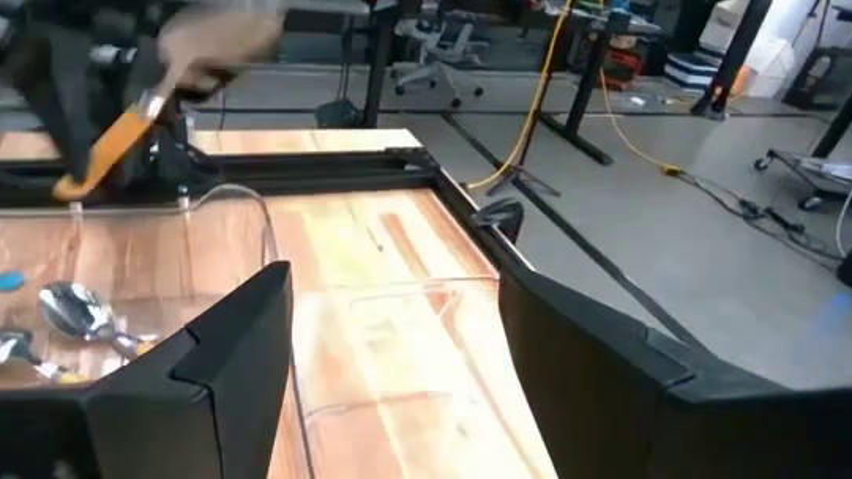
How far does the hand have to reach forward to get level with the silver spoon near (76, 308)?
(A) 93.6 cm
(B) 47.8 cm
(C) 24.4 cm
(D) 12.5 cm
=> (C) 24.4 cm
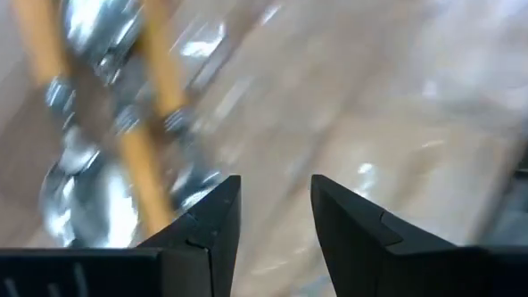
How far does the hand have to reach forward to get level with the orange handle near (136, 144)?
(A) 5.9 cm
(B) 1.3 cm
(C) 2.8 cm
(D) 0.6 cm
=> (A) 5.9 cm
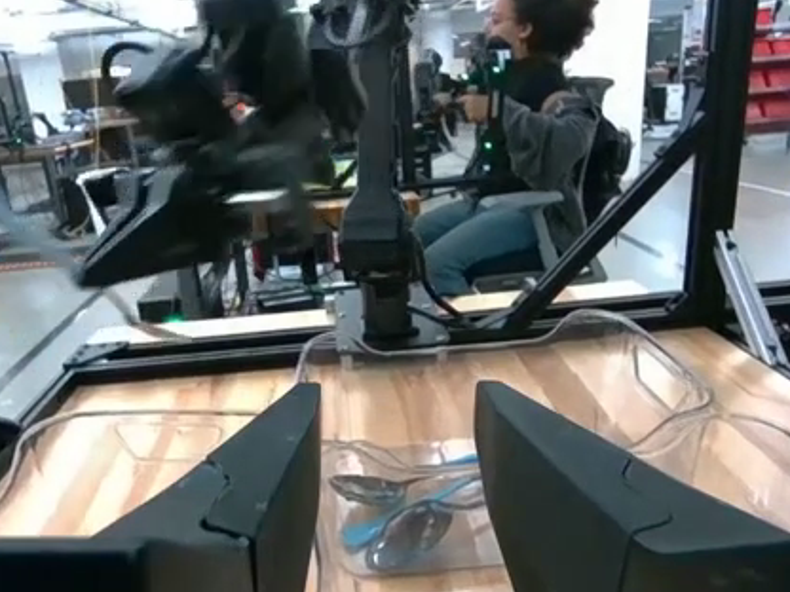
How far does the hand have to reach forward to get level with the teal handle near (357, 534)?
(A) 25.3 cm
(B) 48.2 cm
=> (A) 25.3 cm
